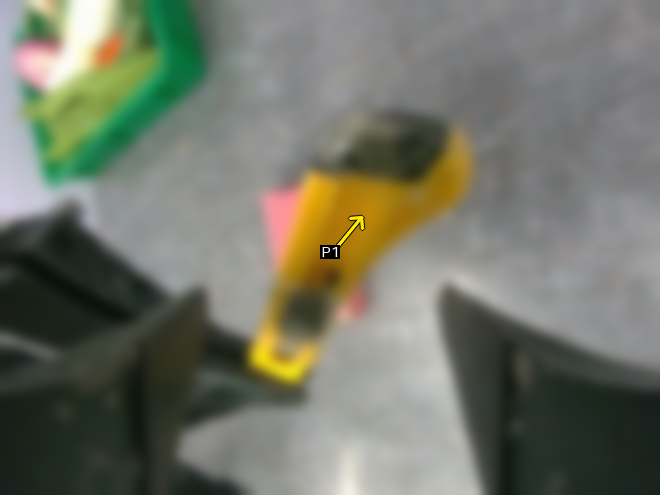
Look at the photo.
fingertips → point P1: 2.4 inches
